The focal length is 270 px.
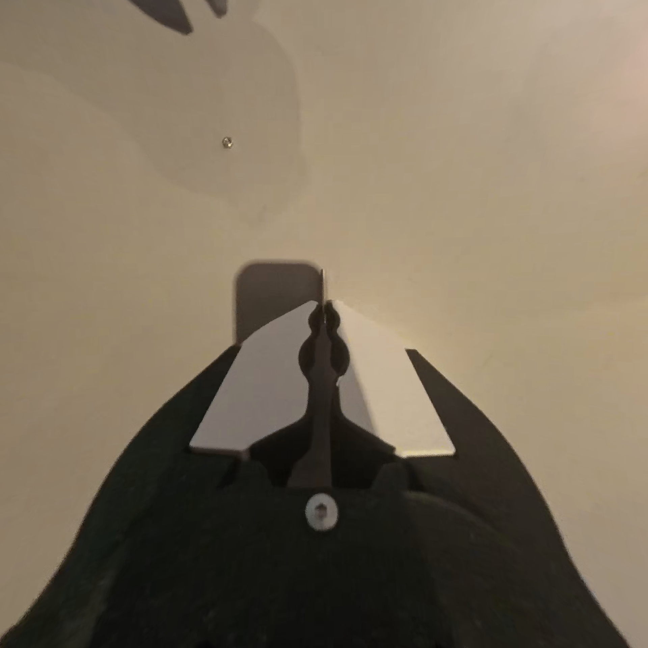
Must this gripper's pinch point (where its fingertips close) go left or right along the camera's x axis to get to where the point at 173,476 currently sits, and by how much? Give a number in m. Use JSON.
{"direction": "left", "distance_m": 0.032}

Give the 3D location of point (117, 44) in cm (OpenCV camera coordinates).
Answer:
(-12.1, -16.4, 16.0)

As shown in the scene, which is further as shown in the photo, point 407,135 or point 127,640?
point 407,135

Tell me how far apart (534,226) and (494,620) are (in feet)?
0.57

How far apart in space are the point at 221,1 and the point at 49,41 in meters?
0.10

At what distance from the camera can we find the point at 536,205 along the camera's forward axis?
151 millimetres

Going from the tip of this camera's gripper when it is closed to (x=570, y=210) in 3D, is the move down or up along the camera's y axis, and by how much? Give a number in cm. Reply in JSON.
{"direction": "up", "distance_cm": 5.4}

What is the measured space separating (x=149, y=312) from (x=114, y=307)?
0.75 inches

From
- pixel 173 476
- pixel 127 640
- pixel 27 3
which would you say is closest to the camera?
pixel 127 640

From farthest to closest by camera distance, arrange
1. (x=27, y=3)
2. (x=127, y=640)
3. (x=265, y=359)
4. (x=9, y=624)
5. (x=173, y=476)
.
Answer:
(x=27, y=3)
(x=9, y=624)
(x=265, y=359)
(x=173, y=476)
(x=127, y=640)

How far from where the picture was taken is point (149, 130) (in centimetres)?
15.5

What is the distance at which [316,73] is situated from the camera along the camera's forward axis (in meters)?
0.16

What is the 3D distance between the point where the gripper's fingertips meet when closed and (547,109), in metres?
0.17

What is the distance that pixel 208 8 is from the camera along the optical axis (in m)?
0.16

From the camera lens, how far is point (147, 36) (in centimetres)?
16.0

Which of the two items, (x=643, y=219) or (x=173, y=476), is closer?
(x=173, y=476)

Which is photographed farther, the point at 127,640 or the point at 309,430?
the point at 309,430

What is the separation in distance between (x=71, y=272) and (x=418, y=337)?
0.19 metres

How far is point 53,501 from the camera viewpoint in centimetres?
13.8

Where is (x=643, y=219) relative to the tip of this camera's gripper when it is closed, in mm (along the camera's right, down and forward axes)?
(176, -48, 7)

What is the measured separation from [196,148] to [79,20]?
0.354ft

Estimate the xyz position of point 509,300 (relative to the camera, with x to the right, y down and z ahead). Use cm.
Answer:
(10.0, -1.2, 14.7)

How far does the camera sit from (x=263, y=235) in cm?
15.0

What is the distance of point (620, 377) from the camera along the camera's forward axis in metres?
0.14

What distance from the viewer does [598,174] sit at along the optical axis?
153mm

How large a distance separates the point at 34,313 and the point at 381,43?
24.8 cm

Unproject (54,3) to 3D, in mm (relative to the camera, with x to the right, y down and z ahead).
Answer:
(-160, -191, 162)
